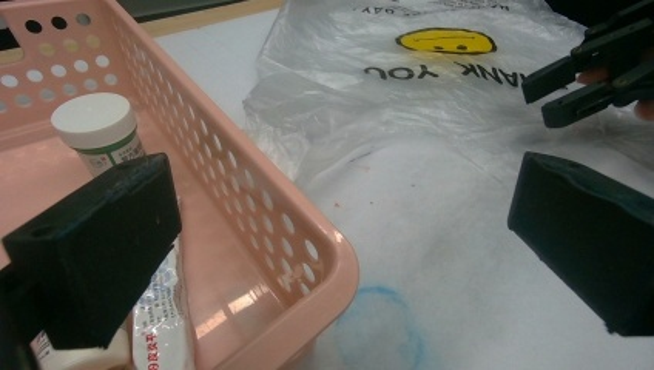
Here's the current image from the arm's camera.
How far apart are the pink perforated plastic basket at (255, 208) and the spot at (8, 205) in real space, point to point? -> 17.5 cm.
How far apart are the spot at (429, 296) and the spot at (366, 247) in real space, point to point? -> 4.6 cm.
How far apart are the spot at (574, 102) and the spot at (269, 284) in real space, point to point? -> 24.7 cm.
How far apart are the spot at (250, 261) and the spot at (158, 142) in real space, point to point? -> 13.1 cm.
